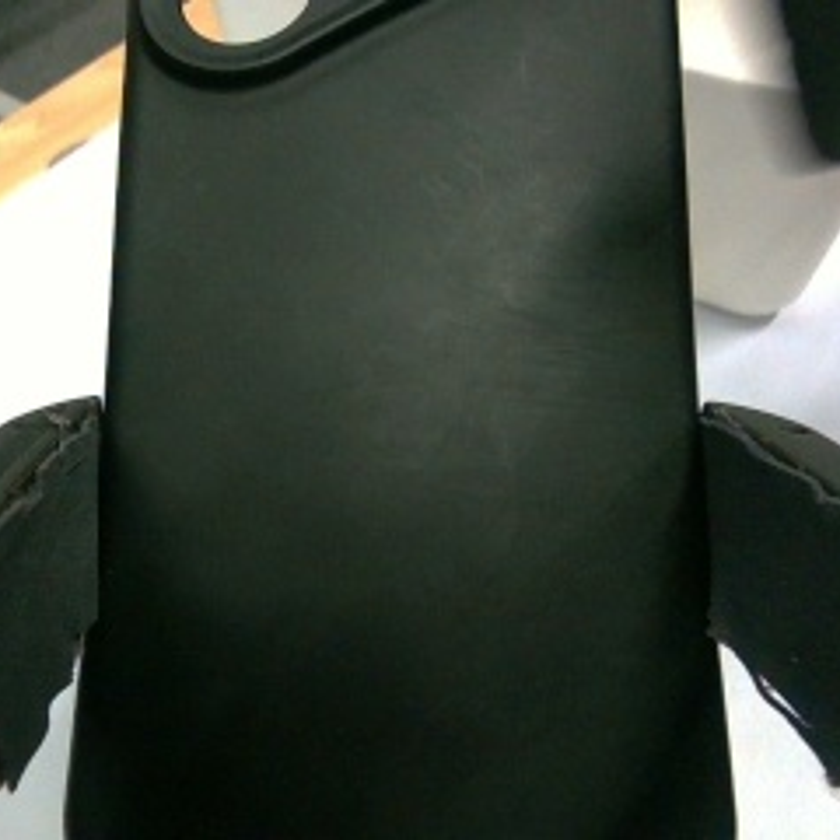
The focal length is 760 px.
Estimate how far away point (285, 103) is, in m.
0.090
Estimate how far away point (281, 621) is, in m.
0.081
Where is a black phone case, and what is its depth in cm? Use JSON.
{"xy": [400, 656], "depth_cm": 8.1}
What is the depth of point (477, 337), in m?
0.085
